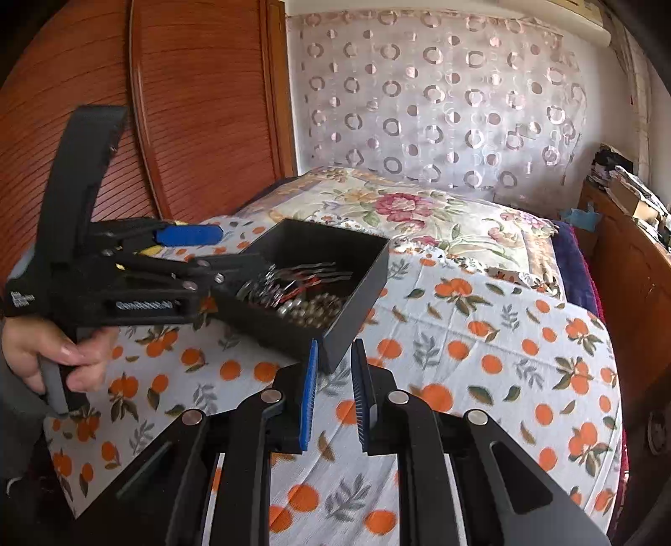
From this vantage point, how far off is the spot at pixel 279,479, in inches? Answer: 5.3 in
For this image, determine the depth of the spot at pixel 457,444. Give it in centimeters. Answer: 6.1 cm
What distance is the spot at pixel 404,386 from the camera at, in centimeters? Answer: 18.6 cm
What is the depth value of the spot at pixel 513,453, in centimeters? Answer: 4.7 cm
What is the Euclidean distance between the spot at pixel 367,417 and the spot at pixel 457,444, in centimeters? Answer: 3.1 cm
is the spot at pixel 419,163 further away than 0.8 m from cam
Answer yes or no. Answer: Yes
